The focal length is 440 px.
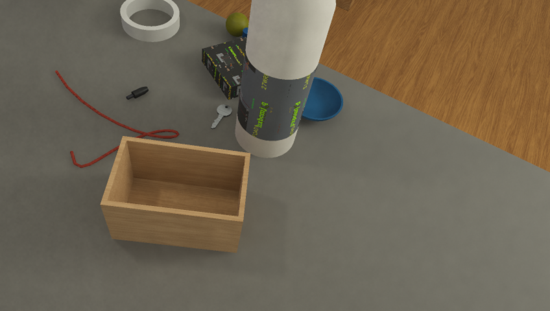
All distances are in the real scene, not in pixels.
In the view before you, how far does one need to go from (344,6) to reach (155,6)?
4.852 ft

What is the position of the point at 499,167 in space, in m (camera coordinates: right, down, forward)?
(0.346, 0.018, 0.679)

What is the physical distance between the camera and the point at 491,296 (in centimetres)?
55.1

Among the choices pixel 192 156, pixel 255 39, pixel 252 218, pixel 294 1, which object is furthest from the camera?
pixel 252 218

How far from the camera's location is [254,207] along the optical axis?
1.881ft

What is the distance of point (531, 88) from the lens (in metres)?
1.96

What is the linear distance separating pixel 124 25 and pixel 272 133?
0.33 m

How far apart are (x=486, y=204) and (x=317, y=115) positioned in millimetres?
276

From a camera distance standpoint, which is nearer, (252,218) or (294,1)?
(294,1)

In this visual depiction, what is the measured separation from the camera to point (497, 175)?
26.33 inches

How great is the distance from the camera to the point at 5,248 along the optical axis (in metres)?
0.49

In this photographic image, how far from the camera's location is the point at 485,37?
213.1 cm

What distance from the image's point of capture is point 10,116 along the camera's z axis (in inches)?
23.48

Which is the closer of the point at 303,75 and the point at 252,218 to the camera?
the point at 303,75

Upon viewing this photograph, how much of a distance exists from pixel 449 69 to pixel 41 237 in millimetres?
1838

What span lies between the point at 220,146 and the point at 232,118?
5.4 cm

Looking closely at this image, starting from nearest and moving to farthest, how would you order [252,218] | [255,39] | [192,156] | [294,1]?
[294,1]
[255,39]
[192,156]
[252,218]

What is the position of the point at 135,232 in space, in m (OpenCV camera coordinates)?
(-0.158, 0.087, 0.502)

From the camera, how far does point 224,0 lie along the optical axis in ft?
6.52

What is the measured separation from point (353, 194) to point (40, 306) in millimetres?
398

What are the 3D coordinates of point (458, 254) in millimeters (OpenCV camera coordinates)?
(241, 131, 579)

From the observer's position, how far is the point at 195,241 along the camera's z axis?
51.3cm

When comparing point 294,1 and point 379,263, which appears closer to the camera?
point 294,1
